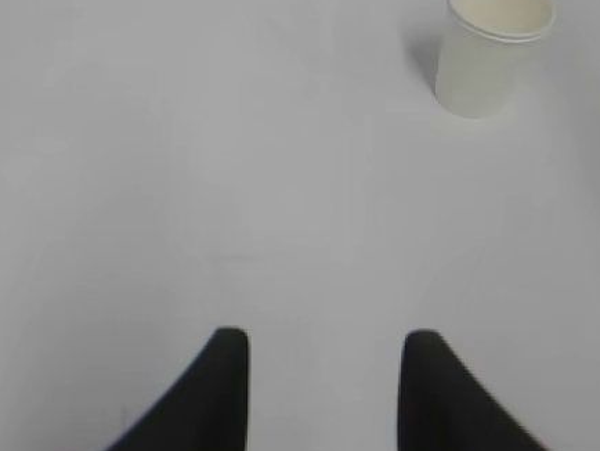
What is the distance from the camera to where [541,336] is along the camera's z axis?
0.387 metres

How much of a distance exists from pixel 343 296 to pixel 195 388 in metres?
0.299

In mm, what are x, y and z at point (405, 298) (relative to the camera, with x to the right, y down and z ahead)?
(61, 42, 395)

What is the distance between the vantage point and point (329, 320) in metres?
0.383

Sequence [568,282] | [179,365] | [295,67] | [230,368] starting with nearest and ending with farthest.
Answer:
[230,368] → [179,365] → [568,282] → [295,67]

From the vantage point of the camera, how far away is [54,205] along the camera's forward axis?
1.368 feet

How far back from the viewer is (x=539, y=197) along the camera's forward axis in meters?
0.450

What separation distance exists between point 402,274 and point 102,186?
0.634 feet

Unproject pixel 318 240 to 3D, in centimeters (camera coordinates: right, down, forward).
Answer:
(1.1, 0.9, 41.6)

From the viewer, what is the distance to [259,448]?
1.112 ft

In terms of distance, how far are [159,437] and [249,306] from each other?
0.986ft

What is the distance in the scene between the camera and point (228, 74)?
0.501 m

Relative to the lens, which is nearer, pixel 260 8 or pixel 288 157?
pixel 288 157

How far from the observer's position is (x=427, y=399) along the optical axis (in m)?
0.098

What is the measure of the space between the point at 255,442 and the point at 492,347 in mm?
140

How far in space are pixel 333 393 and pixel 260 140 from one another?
0.184m

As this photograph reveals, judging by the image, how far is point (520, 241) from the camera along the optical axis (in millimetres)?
427

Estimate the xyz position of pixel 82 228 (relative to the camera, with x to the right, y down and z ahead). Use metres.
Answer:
(-0.128, 0.002, 0.408)

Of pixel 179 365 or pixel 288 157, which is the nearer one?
pixel 179 365

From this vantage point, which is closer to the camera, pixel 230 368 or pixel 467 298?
pixel 230 368

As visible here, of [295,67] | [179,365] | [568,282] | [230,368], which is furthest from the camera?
[295,67]

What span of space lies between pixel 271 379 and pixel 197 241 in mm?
97

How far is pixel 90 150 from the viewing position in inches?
17.54
